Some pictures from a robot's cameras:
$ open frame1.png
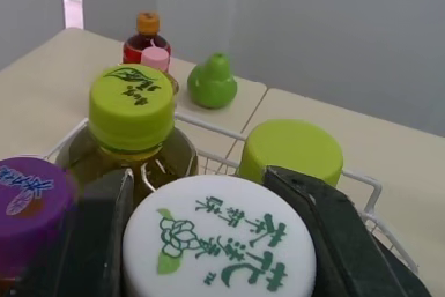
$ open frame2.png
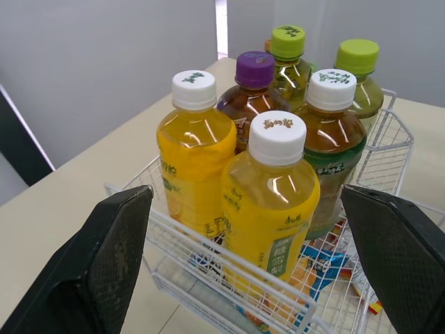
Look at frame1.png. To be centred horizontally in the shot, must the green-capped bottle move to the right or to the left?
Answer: Right.
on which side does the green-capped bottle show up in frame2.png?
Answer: Right.
